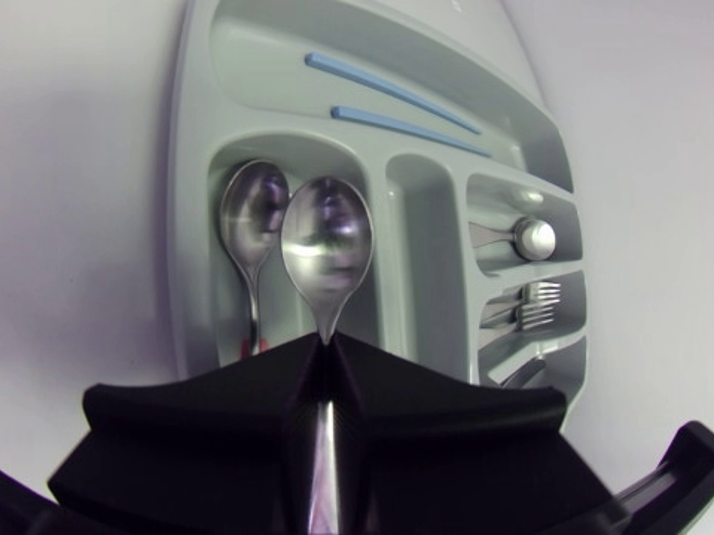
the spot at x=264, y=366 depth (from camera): 6.5 cm
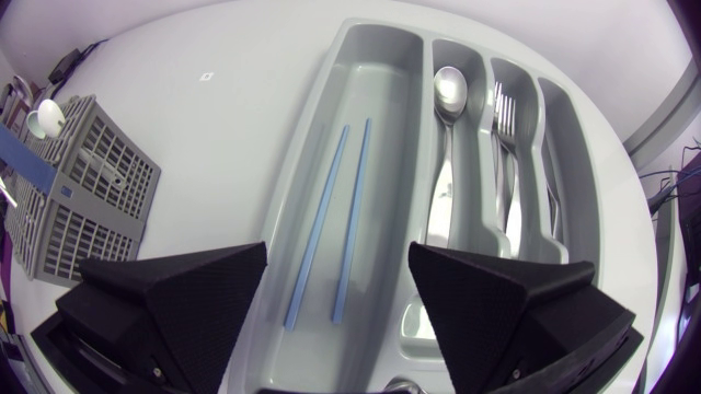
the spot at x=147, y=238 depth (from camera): 18.3 cm
